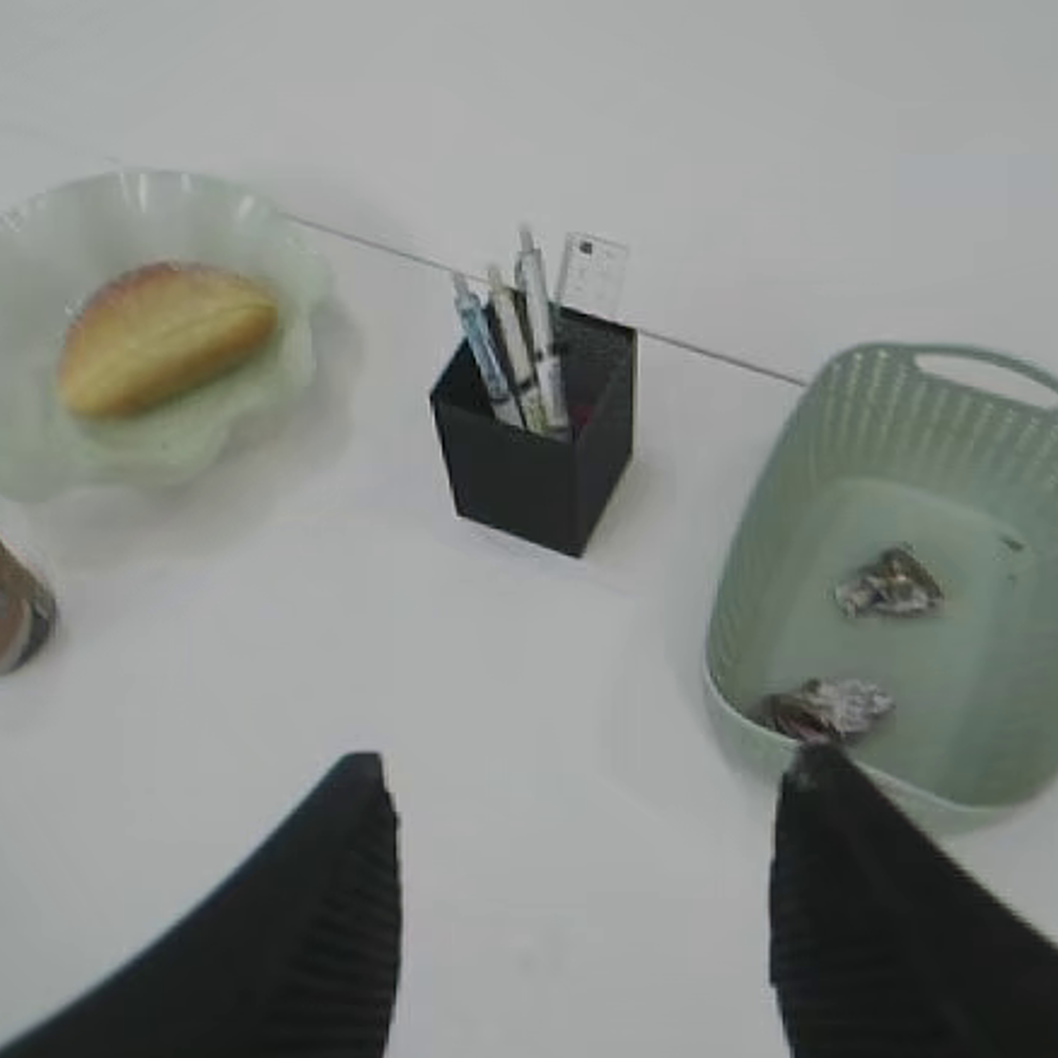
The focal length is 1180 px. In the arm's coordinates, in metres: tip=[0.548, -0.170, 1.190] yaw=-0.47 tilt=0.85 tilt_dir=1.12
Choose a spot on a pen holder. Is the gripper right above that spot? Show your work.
Pen holder: at (542, 489)
Going straight down, the gripper lands at: (584, 996)
Error right in the picture ≈ -0.017 m
Error up in the picture ≈ 0.218 m
Picture right, in the arm's axes = (cos(yaw), sin(yaw)) = (cos(-0.47), sin(-0.47)) = (0.892, -0.453)
Picture up, in the arm's axes = (-sin(yaw), cos(yaw)) = (0.453, 0.892)
Move = error right × picture right + error up × picture up = -0.017 × (0.892, -0.453) + 0.218 × (0.453, 0.892) = (0.084, 0.202) m
New position = tip + move = (0.548, -0.170) + (0.084, 0.202) = (0.632, 0.032) m
Distance to move = √(0.084² + 0.202²) = 0.219 m
Lined up (within 0.02 m)? 0.219 ≥ 0.02, so no
